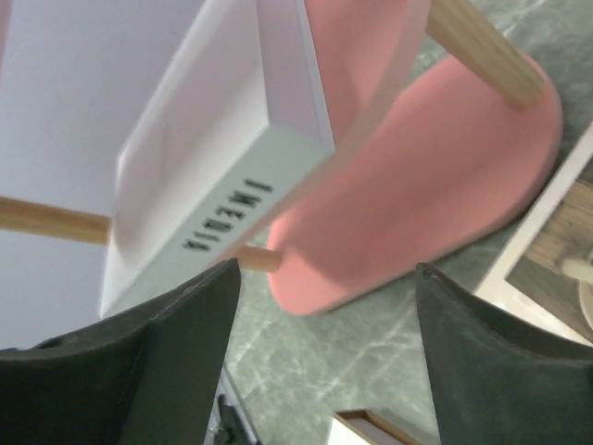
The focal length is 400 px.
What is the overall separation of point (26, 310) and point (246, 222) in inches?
21.46

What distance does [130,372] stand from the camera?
0.083 metres

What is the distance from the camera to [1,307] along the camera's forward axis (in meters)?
0.624

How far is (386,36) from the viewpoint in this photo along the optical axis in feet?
0.623

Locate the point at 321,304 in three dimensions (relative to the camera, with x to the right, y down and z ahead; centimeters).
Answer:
(2.8, 9.2, 45.1)

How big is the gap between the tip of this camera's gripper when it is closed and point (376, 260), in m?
0.257

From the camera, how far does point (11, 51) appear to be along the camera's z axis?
502mm

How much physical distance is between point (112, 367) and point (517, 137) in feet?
1.027

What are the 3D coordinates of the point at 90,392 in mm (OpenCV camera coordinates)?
(-34, 28, 71)

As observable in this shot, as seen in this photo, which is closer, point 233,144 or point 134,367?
point 134,367

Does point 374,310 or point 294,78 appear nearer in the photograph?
point 294,78

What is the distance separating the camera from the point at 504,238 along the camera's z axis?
12.43 inches

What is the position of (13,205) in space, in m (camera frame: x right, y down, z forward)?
(-0.253, -0.016, 0.388)

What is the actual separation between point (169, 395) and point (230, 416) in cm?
55.2

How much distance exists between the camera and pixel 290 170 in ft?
0.713

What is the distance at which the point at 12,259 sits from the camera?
60.0 centimetres

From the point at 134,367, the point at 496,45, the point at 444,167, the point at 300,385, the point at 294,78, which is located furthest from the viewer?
the point at 300,385

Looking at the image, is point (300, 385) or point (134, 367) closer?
point (134, 367)

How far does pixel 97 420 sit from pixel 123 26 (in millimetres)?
573

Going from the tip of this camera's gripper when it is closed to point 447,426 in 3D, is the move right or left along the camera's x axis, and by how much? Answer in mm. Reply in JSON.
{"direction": "right", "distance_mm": 32}

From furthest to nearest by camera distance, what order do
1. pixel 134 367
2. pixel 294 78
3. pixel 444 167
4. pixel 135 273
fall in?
pixel 444 167
pixel 135 273
pixel 294 78
pixel 134 367

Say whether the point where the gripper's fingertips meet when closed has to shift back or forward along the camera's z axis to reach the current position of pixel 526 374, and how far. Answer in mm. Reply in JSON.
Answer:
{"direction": "back", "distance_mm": 88}

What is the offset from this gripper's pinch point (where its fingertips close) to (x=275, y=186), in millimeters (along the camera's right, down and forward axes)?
(-22, -38, 81)

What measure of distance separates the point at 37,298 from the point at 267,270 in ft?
1.198

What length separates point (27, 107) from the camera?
0.530 metres

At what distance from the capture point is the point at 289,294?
50.2cm

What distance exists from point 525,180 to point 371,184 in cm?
16.9
